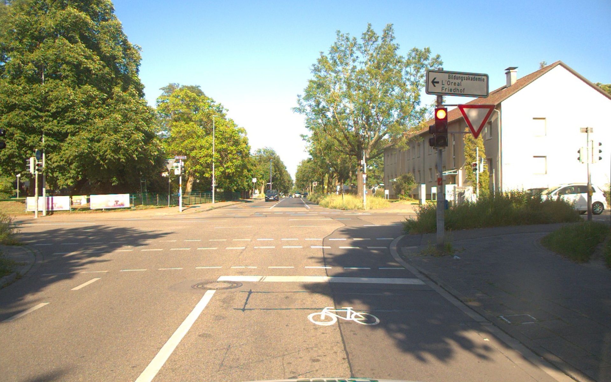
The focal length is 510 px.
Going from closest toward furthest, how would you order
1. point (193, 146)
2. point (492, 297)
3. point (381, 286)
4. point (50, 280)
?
point (492, 297) < point (381, 286) < point (50, 280) < point (193, 146)

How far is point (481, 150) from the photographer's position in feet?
117

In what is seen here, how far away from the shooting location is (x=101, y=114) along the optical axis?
31818 millimetres

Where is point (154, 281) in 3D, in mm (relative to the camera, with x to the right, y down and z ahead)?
(-2608, 1484, 8572)

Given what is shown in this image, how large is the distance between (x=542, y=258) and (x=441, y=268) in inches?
79.0

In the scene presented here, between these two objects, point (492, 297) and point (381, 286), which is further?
point (381, 286)

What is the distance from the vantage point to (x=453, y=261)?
10217mm

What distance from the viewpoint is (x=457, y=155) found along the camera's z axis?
46702 mm

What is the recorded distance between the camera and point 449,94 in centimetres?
1135

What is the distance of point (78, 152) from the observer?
29893mm

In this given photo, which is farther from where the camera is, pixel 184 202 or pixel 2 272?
pixel 184 202

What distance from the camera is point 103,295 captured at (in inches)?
295

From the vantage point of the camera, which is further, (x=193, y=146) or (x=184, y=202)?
(x=193, y=146)

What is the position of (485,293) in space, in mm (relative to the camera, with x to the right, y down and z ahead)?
(2498, 1433, 7320)

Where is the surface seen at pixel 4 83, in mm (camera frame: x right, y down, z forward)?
(-17660, -5739, 29710)

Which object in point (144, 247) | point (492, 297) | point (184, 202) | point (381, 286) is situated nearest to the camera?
point (492, 297)

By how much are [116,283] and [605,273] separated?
314 inches

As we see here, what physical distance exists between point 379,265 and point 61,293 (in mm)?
5651

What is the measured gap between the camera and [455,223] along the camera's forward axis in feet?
51.8

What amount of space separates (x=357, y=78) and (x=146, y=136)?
48.0 ft

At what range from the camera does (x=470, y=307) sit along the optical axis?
6751 millimetres

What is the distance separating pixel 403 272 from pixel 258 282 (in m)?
2.78

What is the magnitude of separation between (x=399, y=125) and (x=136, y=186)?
19.6 m
